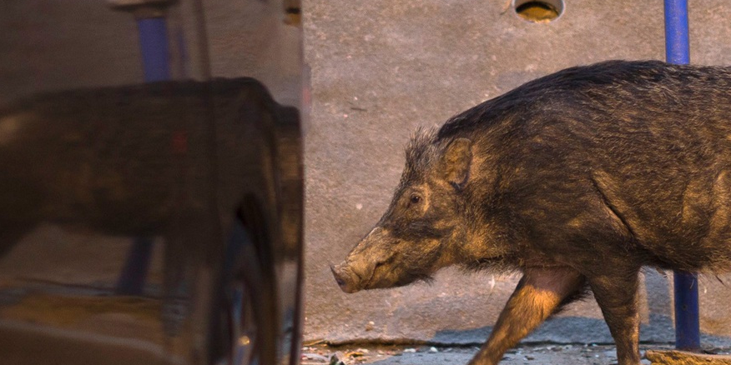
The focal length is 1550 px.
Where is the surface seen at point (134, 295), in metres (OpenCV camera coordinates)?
(-0.32, 0.15, 2.13)

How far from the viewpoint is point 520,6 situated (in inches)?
358

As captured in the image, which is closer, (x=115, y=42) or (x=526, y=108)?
(x=115, y=42)

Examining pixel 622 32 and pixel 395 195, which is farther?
pixel 622 32

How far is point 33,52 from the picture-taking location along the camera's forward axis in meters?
1.77

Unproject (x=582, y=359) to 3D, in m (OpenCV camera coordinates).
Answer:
(1.04, 0.85, 7.38)

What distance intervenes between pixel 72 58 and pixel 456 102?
22.1ft

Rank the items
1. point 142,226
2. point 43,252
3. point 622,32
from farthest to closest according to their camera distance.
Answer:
1. point 622,32
2. point 142,226
3. point 43,252

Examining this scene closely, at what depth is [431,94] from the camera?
8.62m

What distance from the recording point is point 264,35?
329cm

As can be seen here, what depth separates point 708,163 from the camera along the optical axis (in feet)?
20.8

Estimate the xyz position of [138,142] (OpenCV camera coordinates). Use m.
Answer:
(-0.32, -0.06, 2.19)

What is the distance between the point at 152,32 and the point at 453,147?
4.49 m

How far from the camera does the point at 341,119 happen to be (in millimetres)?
8522

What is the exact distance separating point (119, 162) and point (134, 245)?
0.41 ft

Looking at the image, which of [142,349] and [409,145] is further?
[409,145]

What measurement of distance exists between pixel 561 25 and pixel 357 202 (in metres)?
1.64

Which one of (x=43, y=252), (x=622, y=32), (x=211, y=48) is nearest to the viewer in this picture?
(x=43, y=252)

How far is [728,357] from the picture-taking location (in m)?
6.64

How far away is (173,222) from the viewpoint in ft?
7.67

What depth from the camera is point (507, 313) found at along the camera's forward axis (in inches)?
262

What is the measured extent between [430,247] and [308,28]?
8.12 ft

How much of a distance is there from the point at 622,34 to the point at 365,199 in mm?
1794
